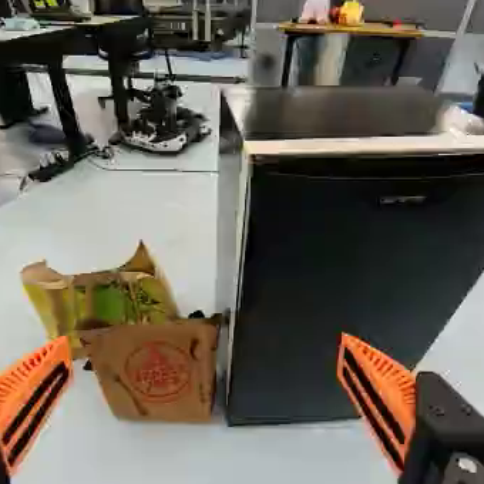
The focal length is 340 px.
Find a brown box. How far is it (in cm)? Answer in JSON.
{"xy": [157, 370], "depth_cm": 90.5}
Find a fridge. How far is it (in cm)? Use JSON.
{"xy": [373, 285], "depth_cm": 62.5}
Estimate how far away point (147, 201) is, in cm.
196.5
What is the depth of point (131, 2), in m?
2.304
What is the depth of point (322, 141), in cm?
52.5
